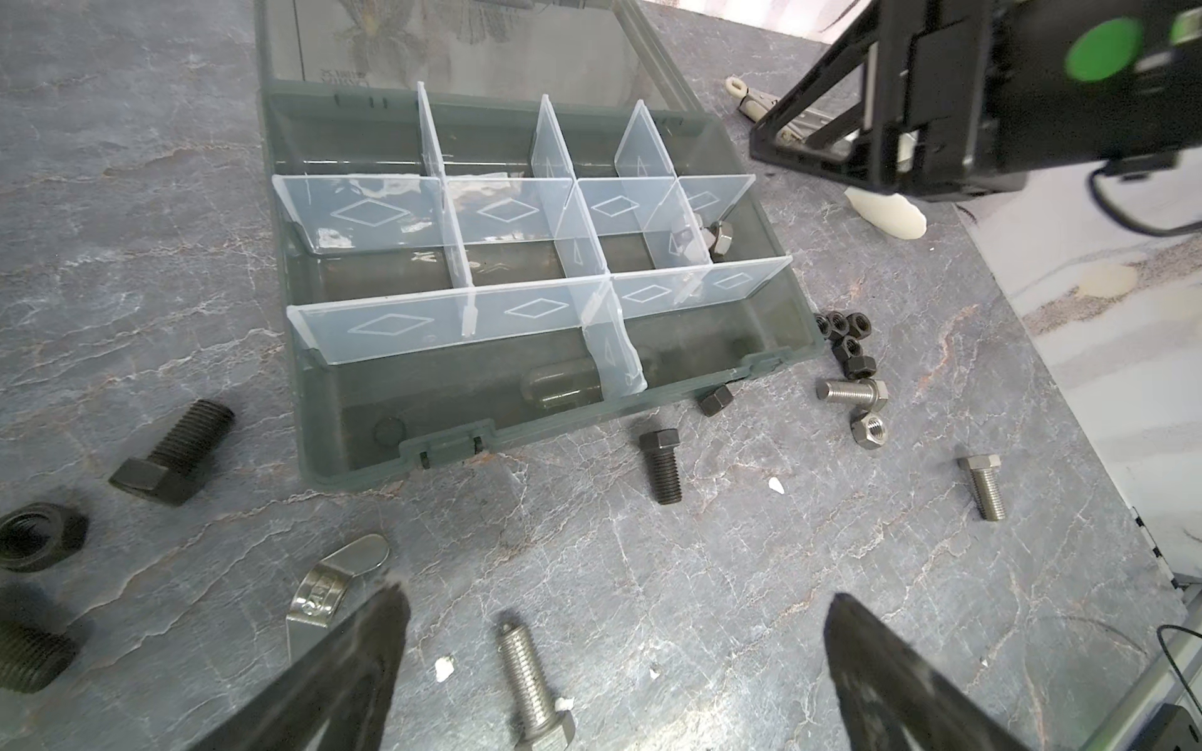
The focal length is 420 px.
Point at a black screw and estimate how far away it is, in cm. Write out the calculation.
Pixel: (173, 452)
Edges: (163, 438), (202, 483)
Span in the image = sqrt((202 - 163)^2 + (483 - 438)^2) = 60 px
Real span ≈ 2.5 cm
Depth = focal length * real span / span in the image = 420 * 2.5 / 60 = 17.5 cm
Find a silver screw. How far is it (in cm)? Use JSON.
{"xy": [530, 677], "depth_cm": 19.3}
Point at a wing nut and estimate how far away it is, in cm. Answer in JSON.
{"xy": [327, 589], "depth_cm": 17.5}
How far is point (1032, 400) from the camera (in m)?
0.434
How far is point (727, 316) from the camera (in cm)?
32.5
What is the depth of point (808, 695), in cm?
24.6
